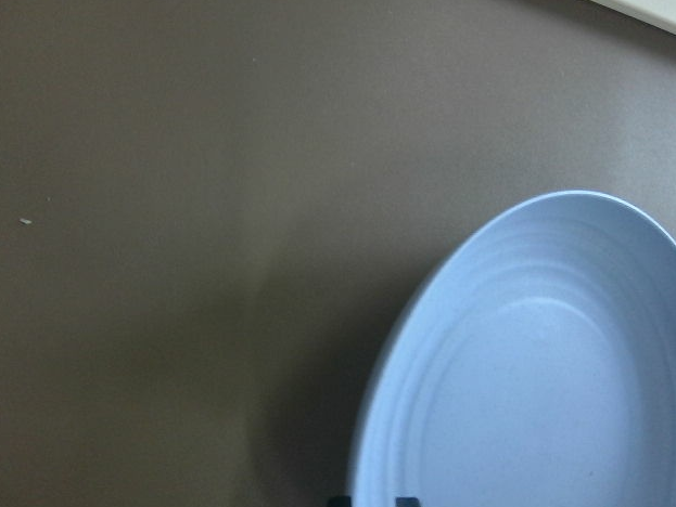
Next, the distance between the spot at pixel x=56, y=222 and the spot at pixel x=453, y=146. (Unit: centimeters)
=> 17 cm
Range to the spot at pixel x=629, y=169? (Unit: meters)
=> 0.27 m
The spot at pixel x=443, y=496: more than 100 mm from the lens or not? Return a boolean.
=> True
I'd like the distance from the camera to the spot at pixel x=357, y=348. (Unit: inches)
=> 9 in
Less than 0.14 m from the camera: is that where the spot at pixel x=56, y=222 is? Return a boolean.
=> False
